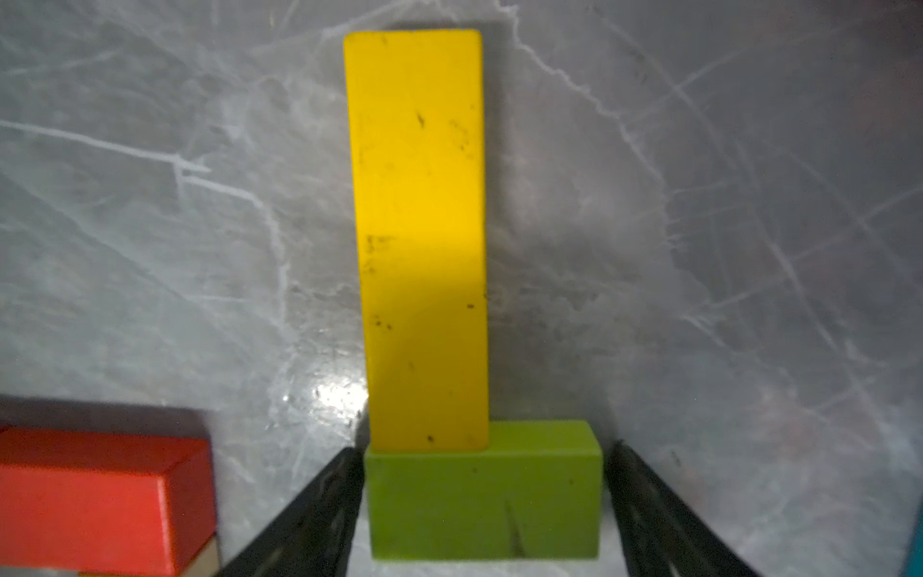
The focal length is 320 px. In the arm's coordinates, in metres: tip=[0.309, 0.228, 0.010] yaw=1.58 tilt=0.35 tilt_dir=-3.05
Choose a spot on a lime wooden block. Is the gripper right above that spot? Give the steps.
Lime wooden block: pixel (484, 500)
Going straight down, the gripper lands at: (472, 467)
Gap right in the image: about 0.003 m
Gap up in the image: about 0.000 m
Image right, in the arm's axes = (cos(yaw), sin(yaw)) = (cos(1.58), sin(1.58)) = (-0.009, 1.000)
Image up, in the arm's axes = (-sin(yaw), cos(yaw)) = (-1.000, -0.009)
Move = gap right * image right + gap up * image up = 0.003 * (-0.009, 1.000) + 0.000 * (-1.000, -0.009) = (0.000, 0.003) m
New position = tip + move = (0.309, 0.228) + (0.000, 0.003) = (0.309, 0.231) m
Distance to move = sqrt(0.000^2 + 0.003^2) = 0.003 m
Lined up (within 0.02 m)? 0.003 < 0.02, so yes
